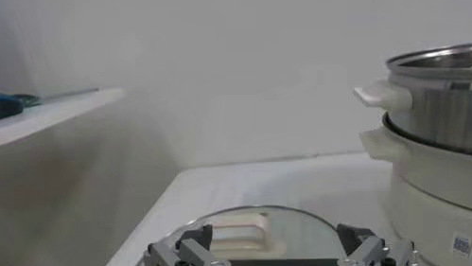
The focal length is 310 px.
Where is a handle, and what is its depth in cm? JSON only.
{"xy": [385, 96], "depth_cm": 32.0}
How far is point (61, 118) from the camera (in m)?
0.43
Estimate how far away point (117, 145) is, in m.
0.75
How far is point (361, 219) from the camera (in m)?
0.46
